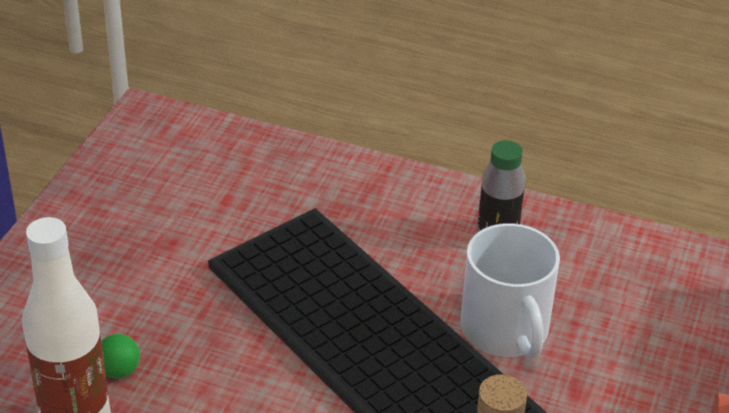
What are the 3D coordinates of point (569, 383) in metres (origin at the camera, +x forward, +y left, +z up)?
(1.333, -0.186, -0.160)

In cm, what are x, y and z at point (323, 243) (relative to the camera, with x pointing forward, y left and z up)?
(144.1, 4.0, -3.7)

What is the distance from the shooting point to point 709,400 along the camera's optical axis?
1322 millimetres

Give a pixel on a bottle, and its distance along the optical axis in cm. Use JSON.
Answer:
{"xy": [502, 187], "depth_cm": 141.5}

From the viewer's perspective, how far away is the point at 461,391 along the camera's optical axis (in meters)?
1.30

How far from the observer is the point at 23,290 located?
1.41 m

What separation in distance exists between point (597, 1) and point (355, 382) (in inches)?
82.36

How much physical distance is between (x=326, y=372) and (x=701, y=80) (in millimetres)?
1900

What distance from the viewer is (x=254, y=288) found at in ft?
4.56

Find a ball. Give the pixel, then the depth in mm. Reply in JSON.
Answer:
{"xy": [119, 355], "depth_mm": 1298}

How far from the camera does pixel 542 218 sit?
4.930 feet

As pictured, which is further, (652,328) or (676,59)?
(676,59)

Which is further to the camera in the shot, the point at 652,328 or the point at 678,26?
the point at 678,26

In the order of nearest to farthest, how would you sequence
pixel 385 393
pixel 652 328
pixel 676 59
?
pixel 385 393 < pixel 652 328 < pixel 676 59

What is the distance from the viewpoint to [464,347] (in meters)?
1.34

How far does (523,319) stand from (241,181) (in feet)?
1.20

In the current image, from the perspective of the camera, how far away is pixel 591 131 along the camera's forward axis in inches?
113.62

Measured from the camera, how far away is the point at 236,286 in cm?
139.8

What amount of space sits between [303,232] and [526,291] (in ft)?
0.85
